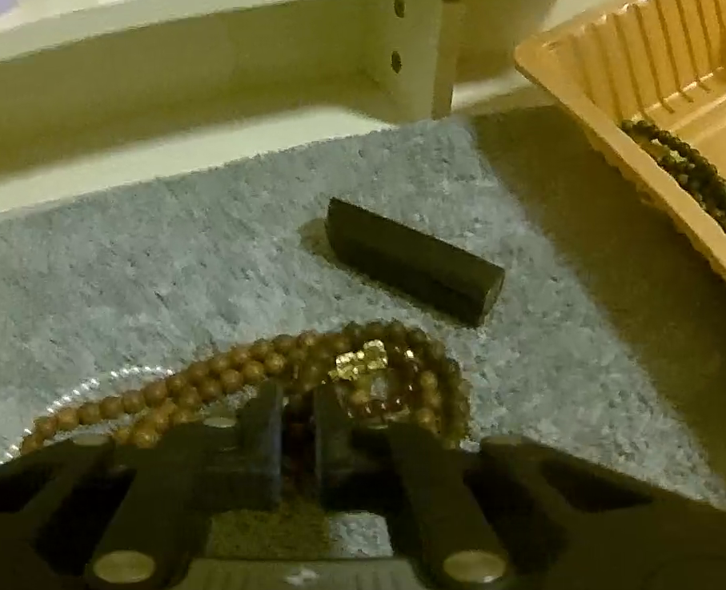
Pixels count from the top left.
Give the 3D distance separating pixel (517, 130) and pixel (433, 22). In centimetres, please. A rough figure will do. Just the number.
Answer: 7
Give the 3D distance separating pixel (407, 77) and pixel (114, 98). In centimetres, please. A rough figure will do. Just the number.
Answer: 17
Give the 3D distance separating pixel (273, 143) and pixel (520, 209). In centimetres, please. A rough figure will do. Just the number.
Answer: 14
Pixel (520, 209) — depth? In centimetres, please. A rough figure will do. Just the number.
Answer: 26
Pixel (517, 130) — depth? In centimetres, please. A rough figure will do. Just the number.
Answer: 31
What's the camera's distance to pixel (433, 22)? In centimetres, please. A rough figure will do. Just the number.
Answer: 28
